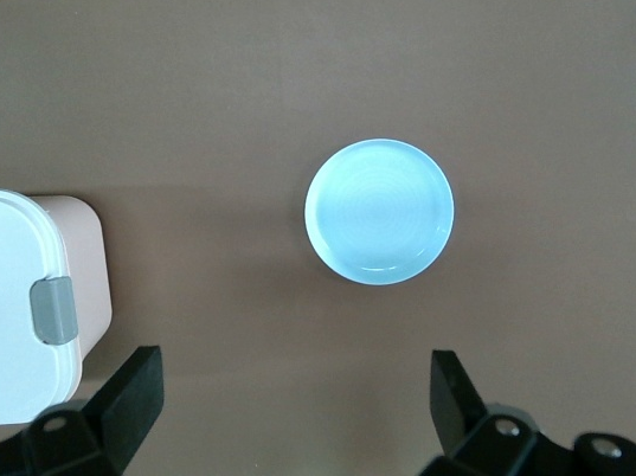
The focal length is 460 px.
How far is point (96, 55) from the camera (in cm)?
55.7
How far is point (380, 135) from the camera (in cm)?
57.3
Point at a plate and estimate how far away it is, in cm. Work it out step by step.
Position in the image: (379, 204)
Opposite edges: (327, 264), (431, 159)
Span in pixels = sqrt((431 - 327)^2 + (264 - 159)^2) = 148 px
Physical span: about 18.4 cm
Distance from the camera = focal length * physical span / span in pixels = 460 * 18.4 / 148 = 57.2 cm
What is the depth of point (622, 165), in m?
0.58
